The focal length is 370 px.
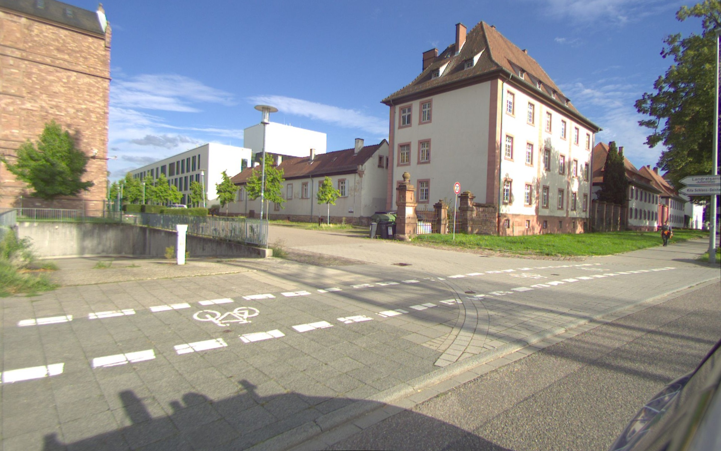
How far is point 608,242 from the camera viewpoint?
20117mm

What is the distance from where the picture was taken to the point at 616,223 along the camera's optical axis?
48.9 meters

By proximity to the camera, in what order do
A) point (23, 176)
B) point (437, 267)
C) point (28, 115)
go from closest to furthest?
point (437, 267) < point (23, 176) < point (28, 115)

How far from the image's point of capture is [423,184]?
3276 cm

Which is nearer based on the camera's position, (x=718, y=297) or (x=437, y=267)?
(x=718, y=297)

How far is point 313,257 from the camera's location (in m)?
11.7

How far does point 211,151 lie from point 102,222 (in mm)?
46413

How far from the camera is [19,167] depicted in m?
27.0

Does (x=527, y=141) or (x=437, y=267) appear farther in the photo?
(x=527, y=141)

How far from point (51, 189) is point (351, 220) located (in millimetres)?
24862

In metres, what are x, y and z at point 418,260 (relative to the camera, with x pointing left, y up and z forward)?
(-1.97, -1.19, 11.71)

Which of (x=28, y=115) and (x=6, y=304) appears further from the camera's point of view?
(x=28, y=115)

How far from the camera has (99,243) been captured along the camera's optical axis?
87.9ft

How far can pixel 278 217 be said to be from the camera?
50.3 m

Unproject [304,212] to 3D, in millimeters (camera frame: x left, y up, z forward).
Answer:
(6267, 1063, 45655)

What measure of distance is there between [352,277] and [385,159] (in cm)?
3279

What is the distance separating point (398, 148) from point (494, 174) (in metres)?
9.86

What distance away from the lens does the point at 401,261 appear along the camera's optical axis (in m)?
11.6

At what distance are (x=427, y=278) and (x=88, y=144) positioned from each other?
130 feet

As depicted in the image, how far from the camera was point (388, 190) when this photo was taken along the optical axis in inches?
1380

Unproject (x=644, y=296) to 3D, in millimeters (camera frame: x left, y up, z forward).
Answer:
(-5401, -1354, 6964)

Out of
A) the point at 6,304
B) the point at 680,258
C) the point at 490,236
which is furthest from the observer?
the point at 490,236

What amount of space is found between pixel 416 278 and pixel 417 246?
28.2 feet
